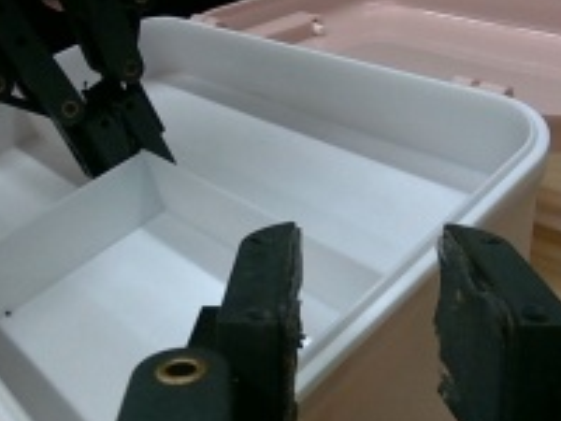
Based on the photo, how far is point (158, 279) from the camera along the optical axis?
185 mm

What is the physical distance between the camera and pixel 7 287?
182mm

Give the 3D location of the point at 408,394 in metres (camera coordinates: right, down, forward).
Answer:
(0.034, 0.048, 0.157)

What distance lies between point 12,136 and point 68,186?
5.3cm

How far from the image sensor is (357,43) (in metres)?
0.35

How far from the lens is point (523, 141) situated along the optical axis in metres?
0.17

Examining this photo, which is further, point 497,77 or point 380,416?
point 497,77

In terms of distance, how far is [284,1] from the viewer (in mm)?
357

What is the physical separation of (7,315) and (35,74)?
0.07 meters

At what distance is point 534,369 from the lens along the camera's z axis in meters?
0.07

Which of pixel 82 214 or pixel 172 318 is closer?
pixel 172 318

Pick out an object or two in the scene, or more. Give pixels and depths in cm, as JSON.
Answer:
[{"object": "white inner tray", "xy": [130, 279], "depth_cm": 18.7}]

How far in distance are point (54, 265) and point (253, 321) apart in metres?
0.14

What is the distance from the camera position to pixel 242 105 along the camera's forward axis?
10.52 inches

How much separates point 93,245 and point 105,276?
1.3 centimetres

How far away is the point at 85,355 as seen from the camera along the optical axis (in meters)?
0.17

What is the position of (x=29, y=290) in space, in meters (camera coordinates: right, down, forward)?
(-0.075, 0.024, 0.187)

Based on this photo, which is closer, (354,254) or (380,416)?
(380,416)
